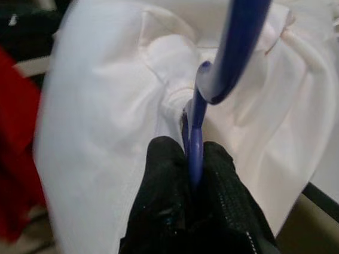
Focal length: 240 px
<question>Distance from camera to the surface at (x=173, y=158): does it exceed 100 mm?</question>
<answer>no</answer>
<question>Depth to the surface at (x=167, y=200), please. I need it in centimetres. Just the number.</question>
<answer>5.7</answer>
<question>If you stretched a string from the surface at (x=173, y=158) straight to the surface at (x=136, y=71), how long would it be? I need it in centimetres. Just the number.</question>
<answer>10.0</answer>
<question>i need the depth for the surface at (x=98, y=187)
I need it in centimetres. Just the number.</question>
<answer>14.6</answer>
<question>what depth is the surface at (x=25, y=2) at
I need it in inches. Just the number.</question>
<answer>36.4</answer>
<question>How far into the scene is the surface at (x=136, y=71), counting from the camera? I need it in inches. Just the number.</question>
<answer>6.2</answer>
